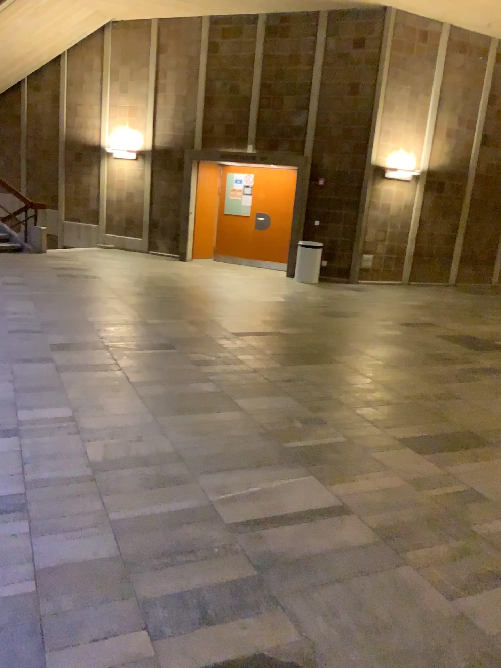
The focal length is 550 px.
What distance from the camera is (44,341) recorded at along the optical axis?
4.70 metres

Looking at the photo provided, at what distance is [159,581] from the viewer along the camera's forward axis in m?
1.93

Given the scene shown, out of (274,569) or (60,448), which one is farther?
(60,448)

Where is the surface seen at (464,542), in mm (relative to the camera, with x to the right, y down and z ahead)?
(916, 920, 2354)

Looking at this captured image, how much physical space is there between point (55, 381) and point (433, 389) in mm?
2846

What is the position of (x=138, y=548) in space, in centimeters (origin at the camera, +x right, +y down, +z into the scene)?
(-42, 84, 211)

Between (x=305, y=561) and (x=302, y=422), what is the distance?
142cm

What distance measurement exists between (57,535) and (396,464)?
1.79 meters

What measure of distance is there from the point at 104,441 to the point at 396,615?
5.68 feet

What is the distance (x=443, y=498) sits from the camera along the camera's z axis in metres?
2.70

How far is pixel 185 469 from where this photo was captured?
2.76 m

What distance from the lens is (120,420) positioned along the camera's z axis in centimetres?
328

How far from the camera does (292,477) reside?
110 inches

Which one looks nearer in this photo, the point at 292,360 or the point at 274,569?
the point at 274,569

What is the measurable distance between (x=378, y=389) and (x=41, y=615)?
3040 millimetres

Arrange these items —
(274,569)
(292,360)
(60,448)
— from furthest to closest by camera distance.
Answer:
(292,360)
(60,448)
(274,569)

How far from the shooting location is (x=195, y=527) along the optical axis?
7.49 feet

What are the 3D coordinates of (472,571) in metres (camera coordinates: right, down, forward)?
(0.87, 0.96, 2.17)

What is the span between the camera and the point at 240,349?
16.3 feet

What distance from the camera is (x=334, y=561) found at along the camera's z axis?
7.04ft

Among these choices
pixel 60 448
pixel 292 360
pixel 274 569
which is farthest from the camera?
pixel 292 360

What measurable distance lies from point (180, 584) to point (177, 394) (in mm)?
1955
